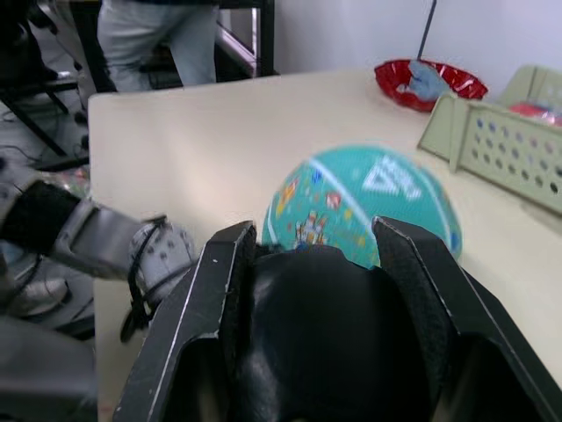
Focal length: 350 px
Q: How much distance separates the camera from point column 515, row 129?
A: 44.2 cm
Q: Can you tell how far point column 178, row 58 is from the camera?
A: 129.3 cm
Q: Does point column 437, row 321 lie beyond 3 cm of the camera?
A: yes
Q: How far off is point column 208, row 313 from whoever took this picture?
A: 6.1 cm
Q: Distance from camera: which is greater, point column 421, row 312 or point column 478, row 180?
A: point column 478, row 180
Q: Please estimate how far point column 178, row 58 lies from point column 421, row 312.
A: 142.2 cm
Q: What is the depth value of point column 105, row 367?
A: 29.9 cm
